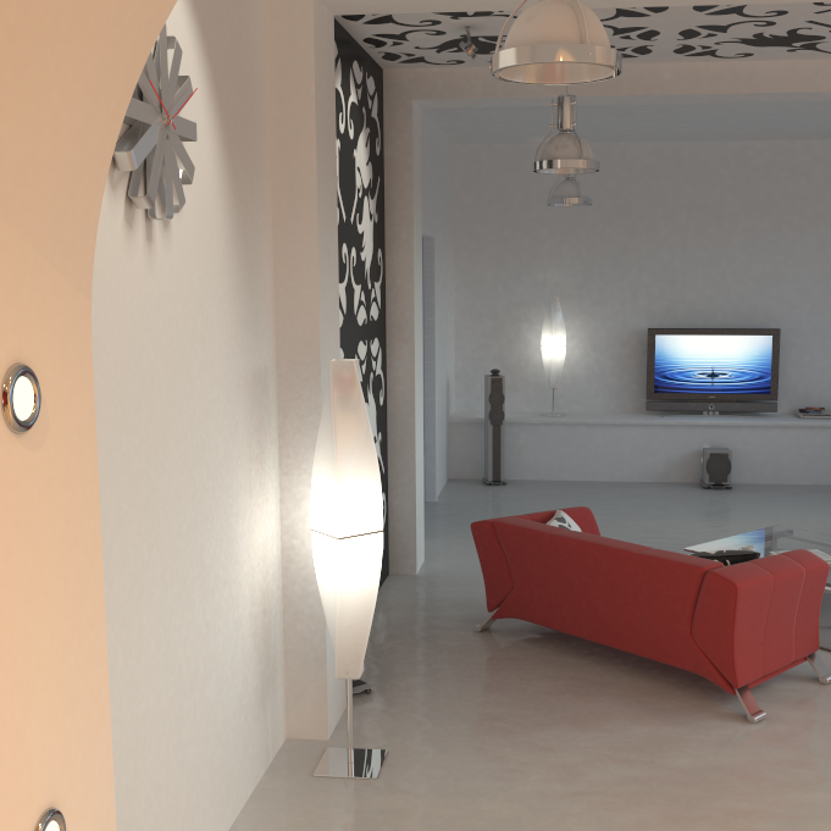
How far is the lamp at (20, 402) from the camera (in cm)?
159.4
